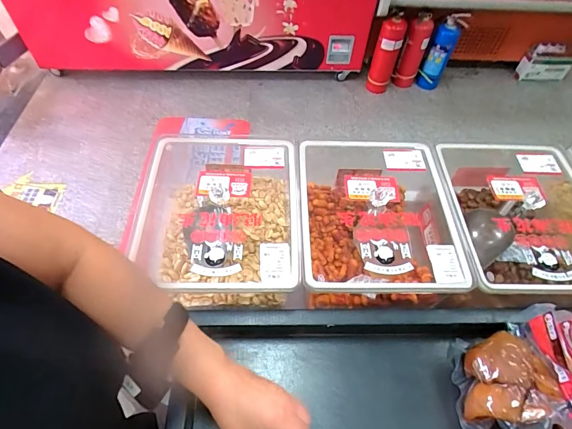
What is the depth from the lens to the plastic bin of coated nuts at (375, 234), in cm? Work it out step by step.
Opposite edges: (303, 272), (471, 272)
Real size across the view ≈ 29.6 cm
Apparent size = 471 - 303 = 168 px
Focal length ≈ 360 px
Depth = focal length · real size / apparent size = 360 · 29.6 / 168 = 63.4 cm
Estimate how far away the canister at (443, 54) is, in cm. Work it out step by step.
Opposite edges: (461, 12), (421, 88)
Real size across the view ≈ 38.7 cm
Apparent size = √((461 - 421)² + (88 - 12)²) = 86 px
Depth = focal length · real size / apparent size = 360 · 38.7 / 86 = 162.0 cm
